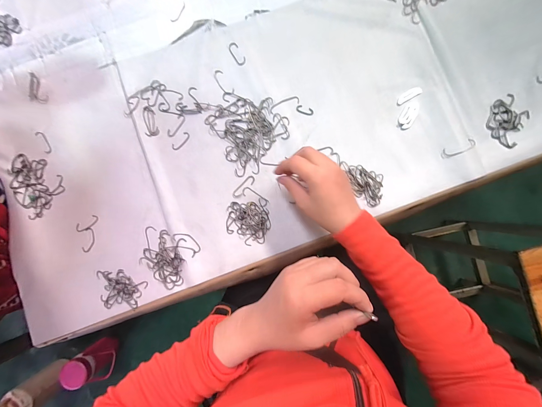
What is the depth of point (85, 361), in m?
0.93
